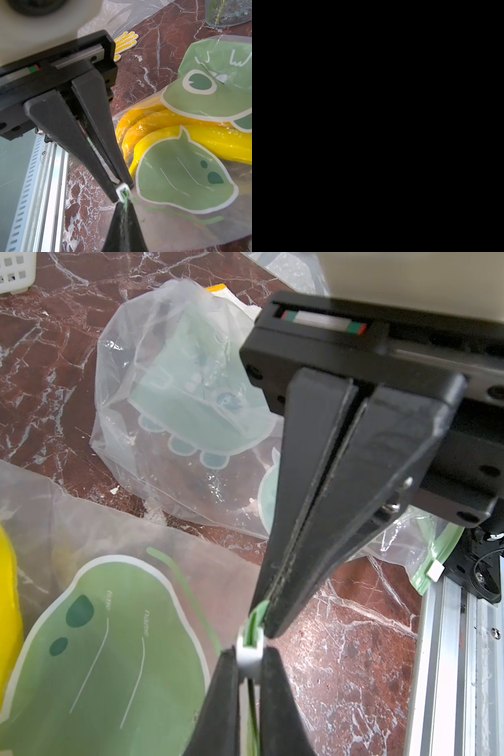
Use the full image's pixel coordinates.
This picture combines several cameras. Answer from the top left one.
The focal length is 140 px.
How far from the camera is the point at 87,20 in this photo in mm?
66

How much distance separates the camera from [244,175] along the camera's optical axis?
0.573ft

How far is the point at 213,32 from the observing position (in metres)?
0.338

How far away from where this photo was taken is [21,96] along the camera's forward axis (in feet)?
0.259

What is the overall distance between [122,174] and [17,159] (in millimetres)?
436

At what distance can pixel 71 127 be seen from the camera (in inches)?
3.39

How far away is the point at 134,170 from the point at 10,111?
150mm

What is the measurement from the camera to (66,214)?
247 millimetres

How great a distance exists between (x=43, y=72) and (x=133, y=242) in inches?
3.87

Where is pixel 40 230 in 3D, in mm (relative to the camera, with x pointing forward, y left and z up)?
(249, 154, -176)

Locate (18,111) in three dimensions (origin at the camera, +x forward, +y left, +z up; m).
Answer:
(0.083, 0.064, 0.008)

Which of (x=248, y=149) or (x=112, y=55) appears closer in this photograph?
(x=112, y=55)

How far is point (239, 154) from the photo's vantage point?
15.3 centimetres

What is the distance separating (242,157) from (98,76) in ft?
0.547

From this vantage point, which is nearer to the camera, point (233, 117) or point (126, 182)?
point (126, 182)

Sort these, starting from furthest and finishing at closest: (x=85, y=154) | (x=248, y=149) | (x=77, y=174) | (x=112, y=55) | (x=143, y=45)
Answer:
(x=143, y=45) → (x=77, y=174) → (x=248, y=149) → (x=112, y=55) → (x=85, y=154)

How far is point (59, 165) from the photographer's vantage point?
0.318m
